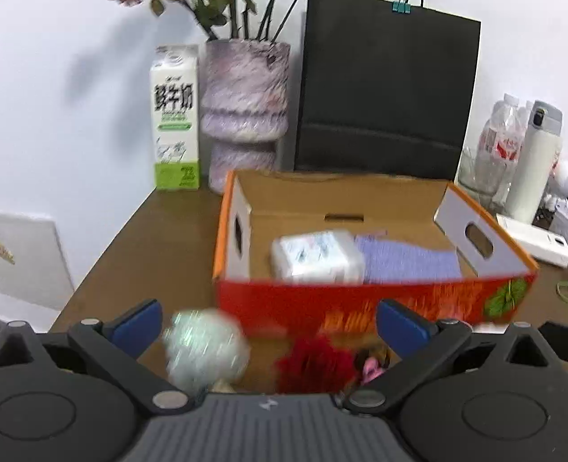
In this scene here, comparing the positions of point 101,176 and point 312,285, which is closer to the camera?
point 312,285

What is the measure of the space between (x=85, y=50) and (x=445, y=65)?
0.638m

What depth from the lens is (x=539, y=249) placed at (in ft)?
1.367

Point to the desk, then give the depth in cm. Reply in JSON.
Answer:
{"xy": [147, 250], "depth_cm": 38.7}

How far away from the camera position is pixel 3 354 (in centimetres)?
6.3

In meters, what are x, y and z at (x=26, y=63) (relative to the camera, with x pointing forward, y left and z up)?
(0.501, 0.559, 0.360)

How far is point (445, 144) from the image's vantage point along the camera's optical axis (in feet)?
1.506

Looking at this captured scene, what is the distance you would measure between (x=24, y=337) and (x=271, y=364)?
219mm

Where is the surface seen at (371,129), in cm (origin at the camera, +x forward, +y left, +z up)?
(46.5, -12.9, 14.7)

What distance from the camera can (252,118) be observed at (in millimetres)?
447

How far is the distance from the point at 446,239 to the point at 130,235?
448 mm

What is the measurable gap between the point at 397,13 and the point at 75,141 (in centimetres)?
65.4

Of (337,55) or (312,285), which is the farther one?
(337,55)

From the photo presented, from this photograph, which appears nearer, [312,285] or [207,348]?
[207,348]

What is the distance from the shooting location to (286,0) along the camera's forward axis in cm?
45.8

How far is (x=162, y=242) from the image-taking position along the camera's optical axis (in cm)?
40.4

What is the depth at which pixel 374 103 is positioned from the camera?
44.7 cm

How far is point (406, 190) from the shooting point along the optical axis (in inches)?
18.52
